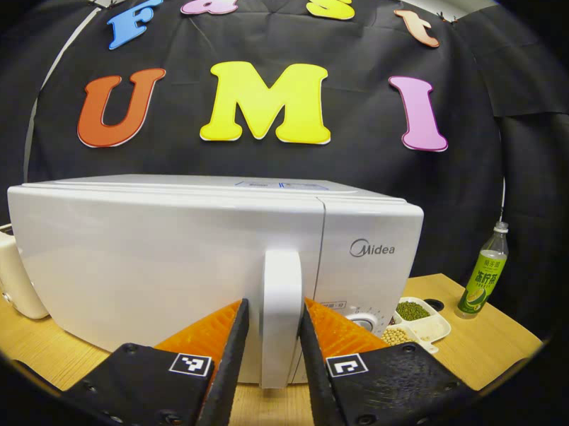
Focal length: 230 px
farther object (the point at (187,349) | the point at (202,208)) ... point at (202,208)
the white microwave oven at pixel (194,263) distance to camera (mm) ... 134
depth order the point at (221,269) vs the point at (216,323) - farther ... point at (221,269)
